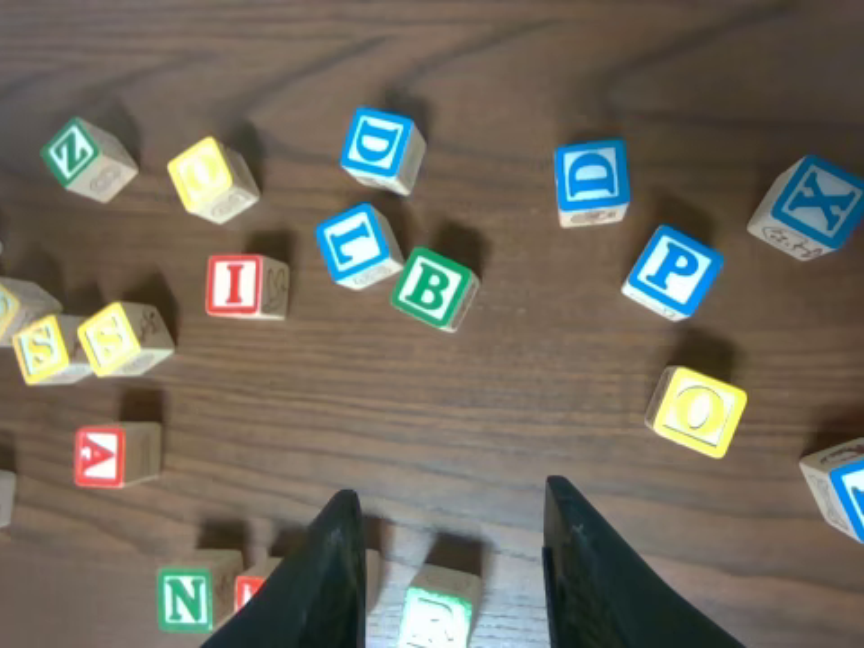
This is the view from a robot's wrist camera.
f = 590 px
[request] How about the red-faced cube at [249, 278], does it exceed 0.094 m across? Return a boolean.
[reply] false
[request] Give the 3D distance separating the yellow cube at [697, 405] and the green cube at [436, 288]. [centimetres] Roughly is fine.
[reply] Measured point to point, the yellow cube at [697, 405] and the green cube at [436, 288] are 12 cm apart.
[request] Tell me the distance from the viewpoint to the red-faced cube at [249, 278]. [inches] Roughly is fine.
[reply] The range from the camera to the red-faced cube at [249, 278] is 11 in.
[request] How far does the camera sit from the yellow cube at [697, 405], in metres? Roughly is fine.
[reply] The camera sees the yellow cube at [697, 405] at a depth of 0.24 m.
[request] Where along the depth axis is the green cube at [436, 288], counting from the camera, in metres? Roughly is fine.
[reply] The green cube at [436, 288] appears at a camera distance of 0.27 m.
